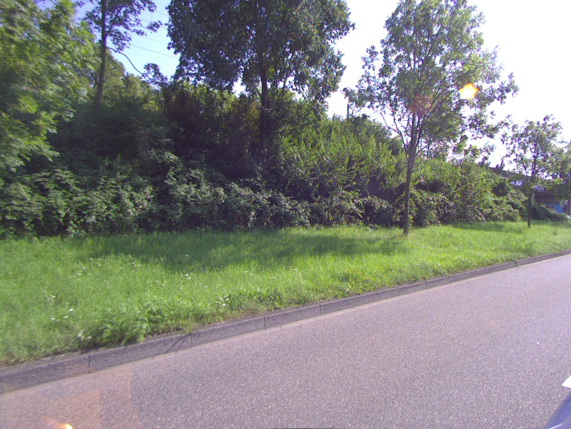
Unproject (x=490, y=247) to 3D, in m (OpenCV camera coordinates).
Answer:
(6.99, 1.09, 11.77)

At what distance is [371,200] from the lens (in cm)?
1700

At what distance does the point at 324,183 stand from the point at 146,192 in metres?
7.27

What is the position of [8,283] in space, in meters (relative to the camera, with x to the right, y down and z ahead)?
(-4.04, 0.96, 5.39)

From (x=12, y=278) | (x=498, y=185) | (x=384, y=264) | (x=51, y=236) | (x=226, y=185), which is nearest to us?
(x=12, y=278)

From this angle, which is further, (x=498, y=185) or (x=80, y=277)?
(x=498, y=185)

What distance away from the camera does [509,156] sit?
24.7 metres

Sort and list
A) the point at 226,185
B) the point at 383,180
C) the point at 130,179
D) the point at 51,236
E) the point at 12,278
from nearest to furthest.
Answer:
1. the point at 12,278
2. the point at 51,236
3. the point at 130,179
4. the point at 226,185
5. the point at 383,180

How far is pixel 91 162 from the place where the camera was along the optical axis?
40.7ft

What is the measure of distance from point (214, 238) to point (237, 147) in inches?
246

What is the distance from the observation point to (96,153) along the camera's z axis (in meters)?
12.9

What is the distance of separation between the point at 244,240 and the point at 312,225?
489 centimetres

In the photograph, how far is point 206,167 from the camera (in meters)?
14.9

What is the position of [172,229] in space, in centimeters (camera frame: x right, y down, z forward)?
(-336, 43, 1080)

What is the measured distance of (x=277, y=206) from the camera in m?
13.1

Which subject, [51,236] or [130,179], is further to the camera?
[130,179]

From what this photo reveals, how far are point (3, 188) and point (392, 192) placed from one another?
52.3ft

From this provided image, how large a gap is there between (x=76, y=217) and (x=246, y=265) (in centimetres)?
482

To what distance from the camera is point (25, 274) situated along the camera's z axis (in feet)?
19.1

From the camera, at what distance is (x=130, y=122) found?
1215 cm

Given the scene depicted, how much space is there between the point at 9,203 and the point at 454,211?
19.6 metres

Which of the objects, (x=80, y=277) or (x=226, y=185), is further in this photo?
(x=226, y=185)

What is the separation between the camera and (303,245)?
9543 millimetres
